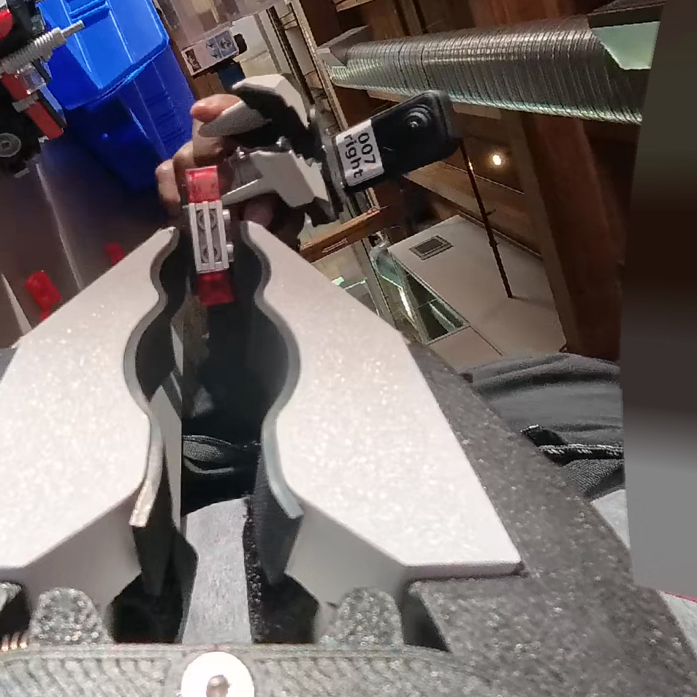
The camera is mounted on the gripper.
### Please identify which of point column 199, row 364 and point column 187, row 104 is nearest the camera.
point column 199, row 364

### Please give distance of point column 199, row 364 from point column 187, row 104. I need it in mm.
339 mm

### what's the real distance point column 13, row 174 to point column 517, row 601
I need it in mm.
292 mm

